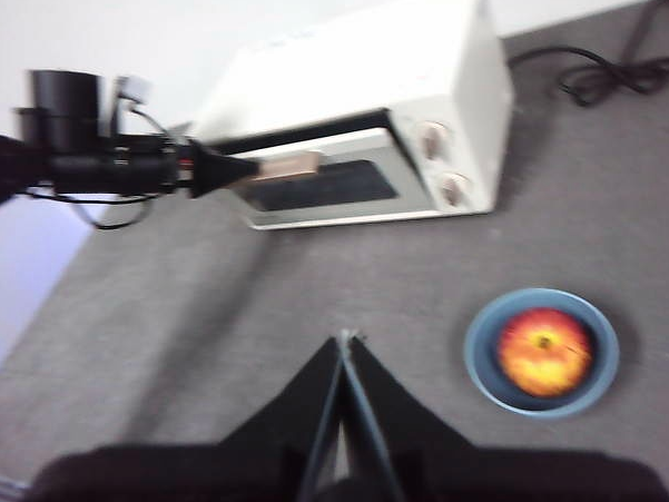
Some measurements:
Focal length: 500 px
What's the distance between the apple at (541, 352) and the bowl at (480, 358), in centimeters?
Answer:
5.9
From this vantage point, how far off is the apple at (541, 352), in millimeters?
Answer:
426
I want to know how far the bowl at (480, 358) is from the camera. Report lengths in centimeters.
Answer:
46.7
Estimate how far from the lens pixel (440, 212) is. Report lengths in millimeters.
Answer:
608
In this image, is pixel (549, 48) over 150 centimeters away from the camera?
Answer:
No
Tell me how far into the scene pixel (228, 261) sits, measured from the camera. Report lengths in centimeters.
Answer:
79.1
